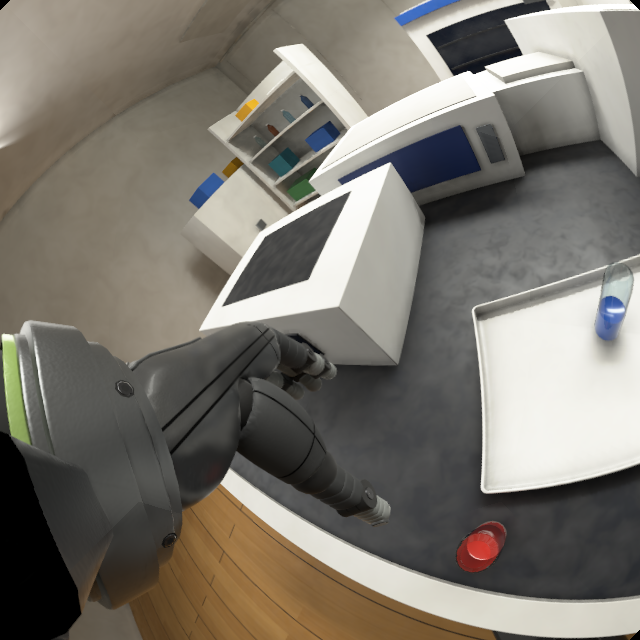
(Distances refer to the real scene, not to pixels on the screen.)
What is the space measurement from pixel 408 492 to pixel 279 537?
56.90 inches

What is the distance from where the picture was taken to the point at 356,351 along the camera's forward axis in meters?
0.460

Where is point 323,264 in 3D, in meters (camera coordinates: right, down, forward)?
(0.006, -0.094, 0.447)

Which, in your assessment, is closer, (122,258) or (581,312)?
(581,312)

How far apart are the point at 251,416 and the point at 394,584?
370 millimetres

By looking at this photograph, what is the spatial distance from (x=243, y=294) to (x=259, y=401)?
1.931ft

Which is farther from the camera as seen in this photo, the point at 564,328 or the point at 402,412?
the point at 402,412

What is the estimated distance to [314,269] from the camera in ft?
1.505

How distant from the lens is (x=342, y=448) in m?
0.425

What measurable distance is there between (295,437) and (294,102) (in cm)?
321.2

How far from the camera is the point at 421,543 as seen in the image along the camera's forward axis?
0.812 ft

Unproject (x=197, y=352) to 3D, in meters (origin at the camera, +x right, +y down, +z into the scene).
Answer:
(-0.035, 0.009, 0.070)

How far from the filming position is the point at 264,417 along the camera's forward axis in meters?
0.071

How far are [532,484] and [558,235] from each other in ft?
1.379

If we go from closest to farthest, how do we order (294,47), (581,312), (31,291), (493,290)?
(581,312)
(493,290)
(294,47)
(31,291)

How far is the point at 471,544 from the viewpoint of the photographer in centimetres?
18.4

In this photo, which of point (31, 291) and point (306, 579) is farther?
point (31, 291)

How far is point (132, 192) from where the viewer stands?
2.537 meters

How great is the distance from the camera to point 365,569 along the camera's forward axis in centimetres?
25.5

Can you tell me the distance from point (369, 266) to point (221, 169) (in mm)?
4094

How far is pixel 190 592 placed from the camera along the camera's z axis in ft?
3.983

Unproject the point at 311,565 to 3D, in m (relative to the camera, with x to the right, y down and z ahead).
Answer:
(-0.045, 1.298, 0.999)

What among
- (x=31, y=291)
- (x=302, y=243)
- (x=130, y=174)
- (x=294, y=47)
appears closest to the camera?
(x=302, y=243)
